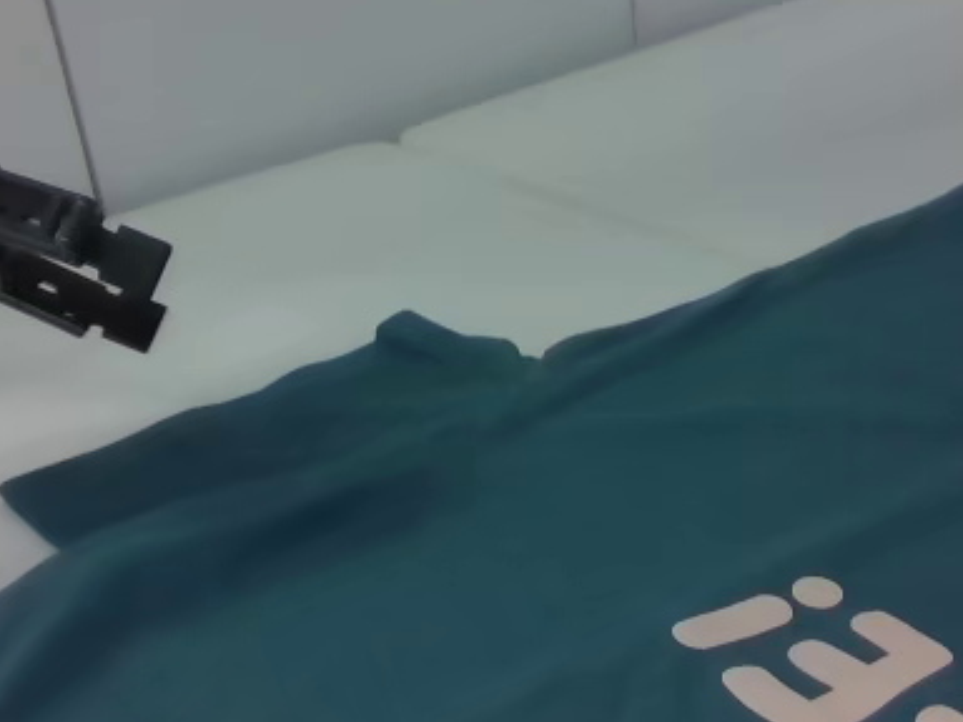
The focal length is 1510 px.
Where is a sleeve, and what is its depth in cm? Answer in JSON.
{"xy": [425, 372], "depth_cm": 60.3}
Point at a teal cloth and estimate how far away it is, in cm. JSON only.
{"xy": [339, 638], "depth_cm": 44.7}
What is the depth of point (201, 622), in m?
0.464
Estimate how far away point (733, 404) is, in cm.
54.0
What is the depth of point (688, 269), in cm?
66.6
